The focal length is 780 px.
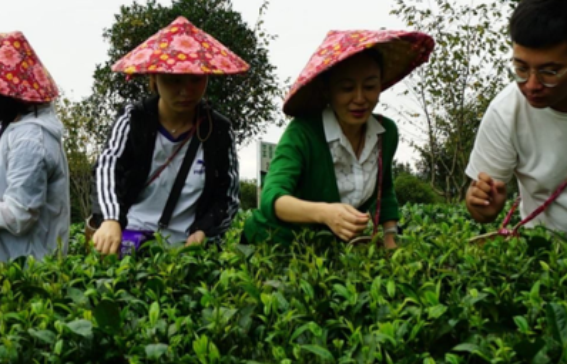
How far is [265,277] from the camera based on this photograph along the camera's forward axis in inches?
102

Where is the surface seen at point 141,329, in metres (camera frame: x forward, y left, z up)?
(2.01, 0.36, -0.37)

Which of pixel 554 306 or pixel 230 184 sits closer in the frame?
pixel 554 306

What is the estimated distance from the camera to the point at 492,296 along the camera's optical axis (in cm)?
204

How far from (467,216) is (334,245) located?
4745mm

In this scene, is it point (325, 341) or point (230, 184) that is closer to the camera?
point (325, 341)

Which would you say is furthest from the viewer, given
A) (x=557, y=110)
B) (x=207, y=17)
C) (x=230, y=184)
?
(x=207, y=17)

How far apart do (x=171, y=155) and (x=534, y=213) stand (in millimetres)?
1774

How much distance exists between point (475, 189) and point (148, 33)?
57.5 feet

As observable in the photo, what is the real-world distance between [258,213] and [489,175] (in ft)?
3.28

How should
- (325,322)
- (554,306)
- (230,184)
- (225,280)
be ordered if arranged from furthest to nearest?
(230,184)
(225,280)
(325,322)
(554,306)

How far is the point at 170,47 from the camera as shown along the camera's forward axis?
3.75m

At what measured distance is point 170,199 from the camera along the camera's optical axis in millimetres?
3914

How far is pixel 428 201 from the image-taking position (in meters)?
18.0

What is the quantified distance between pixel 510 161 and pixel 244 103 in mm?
17003

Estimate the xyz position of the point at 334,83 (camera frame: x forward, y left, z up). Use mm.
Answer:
(3368, -219, 429)

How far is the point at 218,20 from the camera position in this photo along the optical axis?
19.6m

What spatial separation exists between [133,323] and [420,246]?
1.34 m

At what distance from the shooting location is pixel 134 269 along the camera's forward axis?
9.00 feet

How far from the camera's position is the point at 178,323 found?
2.02 meters

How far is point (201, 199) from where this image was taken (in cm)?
400

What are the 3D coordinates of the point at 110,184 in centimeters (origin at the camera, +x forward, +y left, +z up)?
(370, 81, -1)

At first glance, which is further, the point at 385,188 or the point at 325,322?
the point at 385,188
